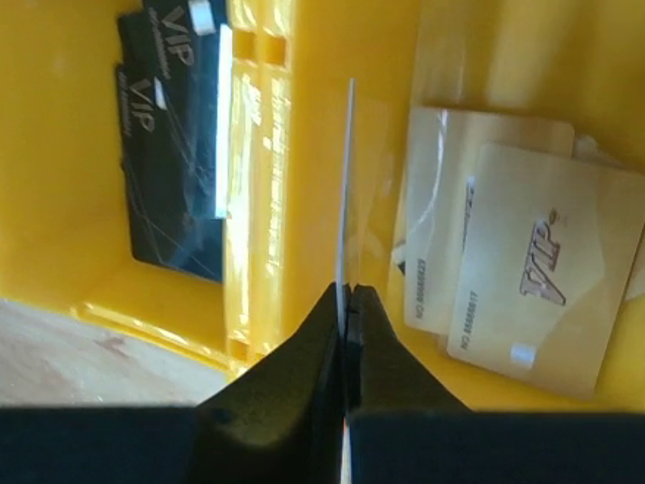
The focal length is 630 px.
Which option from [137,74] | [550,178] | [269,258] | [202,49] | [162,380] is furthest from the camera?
[162,380]

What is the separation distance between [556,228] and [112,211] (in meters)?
0.180

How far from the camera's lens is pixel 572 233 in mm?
197

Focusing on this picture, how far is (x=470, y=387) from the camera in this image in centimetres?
23.0

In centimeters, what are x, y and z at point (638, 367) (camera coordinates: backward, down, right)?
(-20.5, 4.2, 10.6)

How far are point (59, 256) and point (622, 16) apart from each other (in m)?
0.220

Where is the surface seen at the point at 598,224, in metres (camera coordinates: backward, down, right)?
(-0.192, -0.006, 0.087)

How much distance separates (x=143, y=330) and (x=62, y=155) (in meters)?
0.075

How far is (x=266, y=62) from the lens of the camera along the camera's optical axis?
0.150m

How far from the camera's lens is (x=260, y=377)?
9.2 cm

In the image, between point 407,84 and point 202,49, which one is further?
point 202,49

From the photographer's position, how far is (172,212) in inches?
10.46

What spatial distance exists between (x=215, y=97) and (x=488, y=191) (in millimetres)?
105

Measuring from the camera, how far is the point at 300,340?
0.106m

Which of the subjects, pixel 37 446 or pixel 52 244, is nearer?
pixel 37 446

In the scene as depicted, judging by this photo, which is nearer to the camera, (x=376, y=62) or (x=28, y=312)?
(x=376, y=62)

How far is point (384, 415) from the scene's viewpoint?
0.035 m

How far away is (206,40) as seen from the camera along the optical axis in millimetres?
228

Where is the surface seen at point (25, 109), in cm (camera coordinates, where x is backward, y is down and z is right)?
(-22.7, -4.6, -10.3)

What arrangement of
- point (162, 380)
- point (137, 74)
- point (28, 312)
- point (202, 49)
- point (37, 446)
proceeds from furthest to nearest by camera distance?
1. point (28, 312)
2. point (162, 380)
3. point (137, 74)
4. point (202, 49)
5. point (37, 446)

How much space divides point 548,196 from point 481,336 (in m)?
0.060

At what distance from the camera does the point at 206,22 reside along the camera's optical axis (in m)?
0.225

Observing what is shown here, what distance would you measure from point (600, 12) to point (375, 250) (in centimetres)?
10.8
